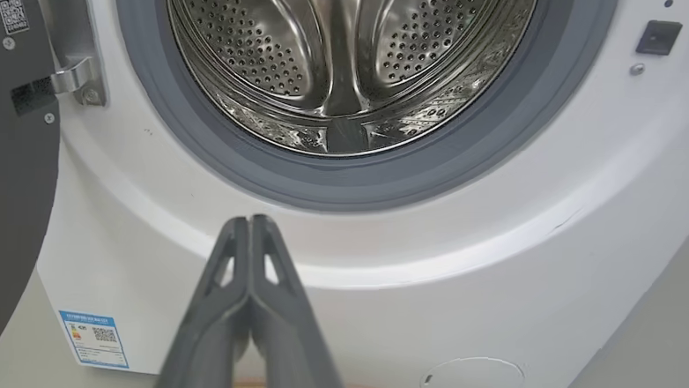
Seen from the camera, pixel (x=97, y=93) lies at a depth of 0.326 m.
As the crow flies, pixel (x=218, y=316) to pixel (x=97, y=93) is 0.326 m.
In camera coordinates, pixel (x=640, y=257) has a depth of 0.424 m.
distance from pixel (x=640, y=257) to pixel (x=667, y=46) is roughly 0.183 m
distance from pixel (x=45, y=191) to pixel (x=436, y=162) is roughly 0.313 m
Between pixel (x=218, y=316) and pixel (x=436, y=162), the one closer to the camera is pixel (x=218, y=316).
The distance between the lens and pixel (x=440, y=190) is 0.396 m.
